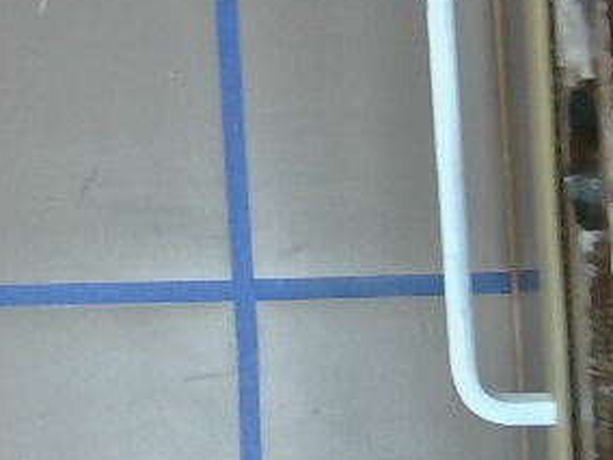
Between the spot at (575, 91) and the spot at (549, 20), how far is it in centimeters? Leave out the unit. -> 2.9
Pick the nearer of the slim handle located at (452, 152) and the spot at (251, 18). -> slim handle located at (452, 152)
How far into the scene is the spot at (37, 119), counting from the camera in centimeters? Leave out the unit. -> 46.5
